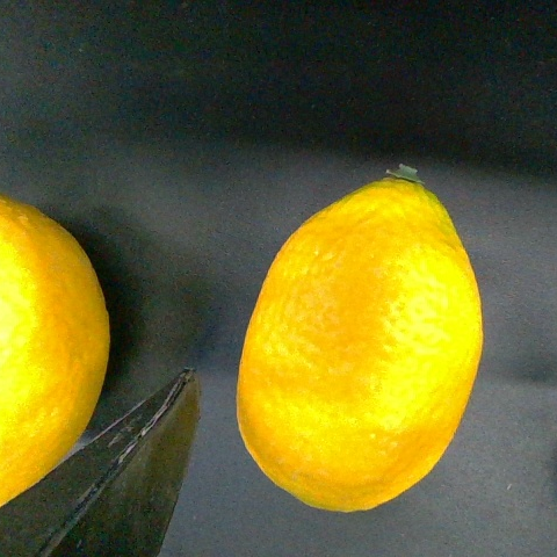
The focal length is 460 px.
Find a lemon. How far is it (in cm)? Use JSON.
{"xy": [360, 349], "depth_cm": 9.3}
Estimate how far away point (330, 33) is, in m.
0.136
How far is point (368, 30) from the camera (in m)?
0.135
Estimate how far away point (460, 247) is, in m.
0.109
